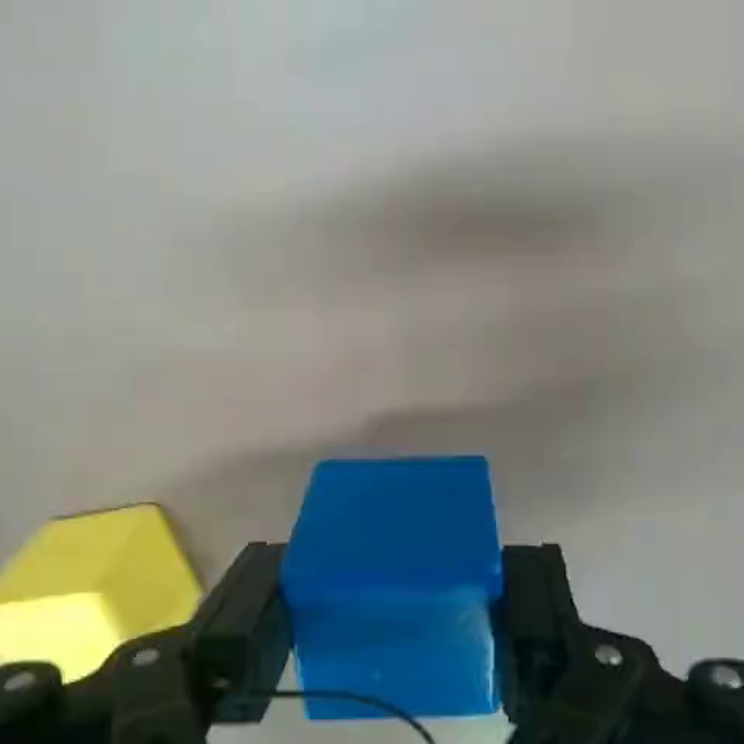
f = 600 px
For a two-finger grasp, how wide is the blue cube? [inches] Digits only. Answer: 1.7
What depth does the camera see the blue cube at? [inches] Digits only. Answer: 4.7
